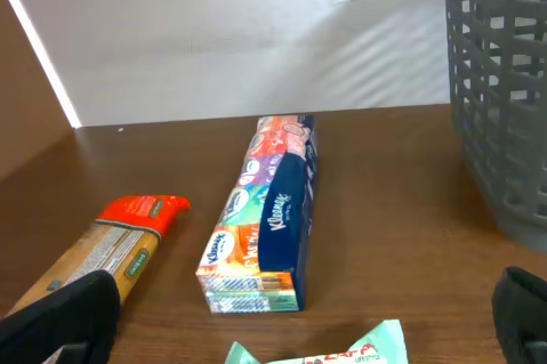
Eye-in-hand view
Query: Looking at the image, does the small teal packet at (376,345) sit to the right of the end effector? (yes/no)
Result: yes
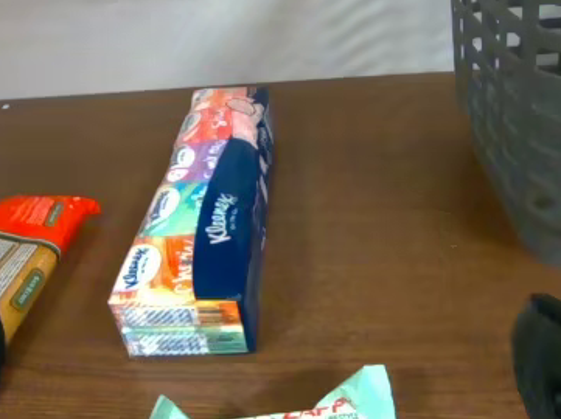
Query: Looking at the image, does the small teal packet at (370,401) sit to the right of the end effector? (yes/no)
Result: yes
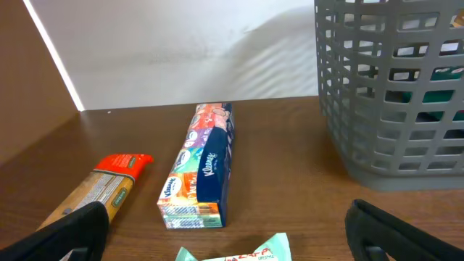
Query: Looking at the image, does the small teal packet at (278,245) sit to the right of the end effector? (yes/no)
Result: yes
